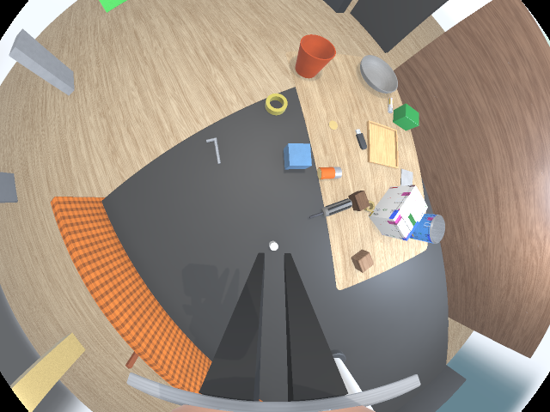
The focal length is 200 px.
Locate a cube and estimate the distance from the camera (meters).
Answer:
(297, 156), 0.382 meters

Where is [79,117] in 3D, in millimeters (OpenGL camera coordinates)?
(-1690, 769, -1005)

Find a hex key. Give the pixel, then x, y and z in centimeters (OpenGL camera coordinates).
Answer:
(216, 148), at (-12.3, 12.2, -39.5)

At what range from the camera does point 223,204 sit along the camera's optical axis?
0.406 metres

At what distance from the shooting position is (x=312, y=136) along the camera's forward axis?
0.432 m

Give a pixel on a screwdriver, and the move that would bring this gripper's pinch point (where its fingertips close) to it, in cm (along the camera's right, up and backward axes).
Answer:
(334, 208), offset (13.0, 2.9, -29.1)

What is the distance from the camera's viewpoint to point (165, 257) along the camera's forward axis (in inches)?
15.22

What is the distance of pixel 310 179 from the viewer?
0.435m

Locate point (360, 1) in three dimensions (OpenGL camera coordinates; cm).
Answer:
(89.6, 214.7, -115.2)

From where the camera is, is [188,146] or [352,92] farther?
[352,92]

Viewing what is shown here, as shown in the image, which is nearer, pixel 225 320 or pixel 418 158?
pixel 225 320

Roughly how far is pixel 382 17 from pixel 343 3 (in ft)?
1.412

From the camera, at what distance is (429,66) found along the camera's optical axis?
0.467m

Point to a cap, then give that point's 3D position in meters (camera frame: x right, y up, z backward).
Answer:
(273,245), at (-0.003, -0.082, -0.406)

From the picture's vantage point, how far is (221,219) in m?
0.406

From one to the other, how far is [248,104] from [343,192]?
3.625 feet

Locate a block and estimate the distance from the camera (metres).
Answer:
(359, 200), 0.423 metres

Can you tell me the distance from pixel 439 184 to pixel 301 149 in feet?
2.741

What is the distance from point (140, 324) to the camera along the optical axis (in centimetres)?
27.9

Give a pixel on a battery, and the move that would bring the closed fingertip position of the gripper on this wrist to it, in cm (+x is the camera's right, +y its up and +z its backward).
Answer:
(329, 172), offset (11.7, 10.5, -28.4)

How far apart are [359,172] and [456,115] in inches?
22.04

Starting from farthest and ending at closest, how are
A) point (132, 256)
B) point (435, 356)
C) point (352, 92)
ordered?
point (435, 356) > point (352, 92) > point (132, 256)

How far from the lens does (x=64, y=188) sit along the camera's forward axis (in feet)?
3.306
